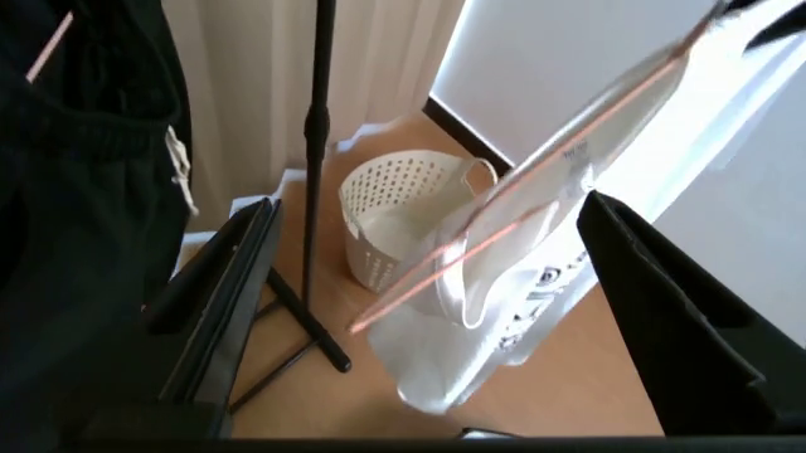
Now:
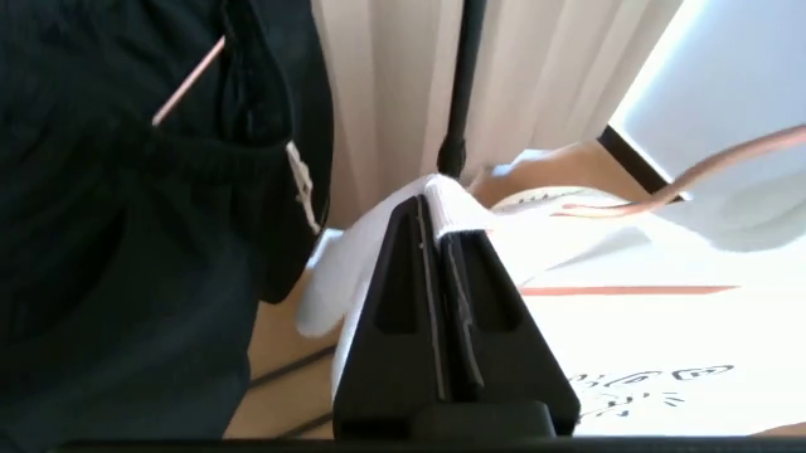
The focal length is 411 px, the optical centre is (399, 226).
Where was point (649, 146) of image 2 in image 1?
[463, 112]
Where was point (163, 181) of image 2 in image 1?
[59, 159]
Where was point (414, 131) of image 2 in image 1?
[257, 114]
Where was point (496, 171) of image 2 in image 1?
[340, 147]
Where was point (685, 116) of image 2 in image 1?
[486, 84]
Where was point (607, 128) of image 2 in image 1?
[429, 100]
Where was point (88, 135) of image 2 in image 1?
out of view
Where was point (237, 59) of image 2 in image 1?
[96, 35]
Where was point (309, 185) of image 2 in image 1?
[186, 164]
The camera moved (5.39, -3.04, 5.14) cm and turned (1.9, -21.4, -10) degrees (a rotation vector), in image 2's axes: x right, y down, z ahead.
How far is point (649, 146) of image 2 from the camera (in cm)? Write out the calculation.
Same point in image 1: (463, 112)
Lens distortion: small
With the camera's turn undone = (463, 112) rotated by (-1.9, 21.4, 10) degrees = (658, 140)
Shift in x = 658 - 649 = 9 px, too small to triangulate
Estimated depth ~ 136.7 cm
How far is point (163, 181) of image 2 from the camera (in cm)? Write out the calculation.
Same point in image 1: (59, 159)
Lens distortion: small
With the camera's turn undone = (59, 159) rotated by (-1.9, 21.4, 10) degrees = (276, 149)
Shift in x = 276 - 163 = 113 px
Pixels from centre = 276 - 399 = -123 px
Depth = (focal length * move right - pixels from centre * move ahead) / shift = (411 * 5.39 - (-123) * 5.14) / 113 = (2215.29 - (-632.22)) / 113 = 2847.51 / 113 = 25.2 cm
